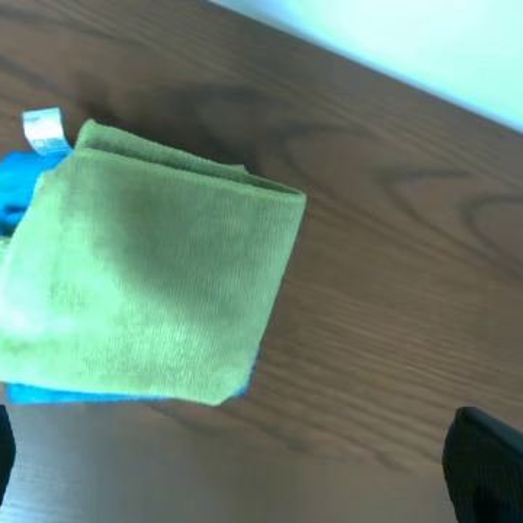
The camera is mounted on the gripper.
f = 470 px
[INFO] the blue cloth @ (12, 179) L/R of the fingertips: left
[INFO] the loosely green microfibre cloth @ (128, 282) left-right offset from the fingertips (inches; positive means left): +1.9
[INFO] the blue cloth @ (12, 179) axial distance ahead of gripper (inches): 7.3
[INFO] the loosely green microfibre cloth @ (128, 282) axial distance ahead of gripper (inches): 5.5
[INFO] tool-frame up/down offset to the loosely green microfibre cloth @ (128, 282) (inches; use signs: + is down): +1.7
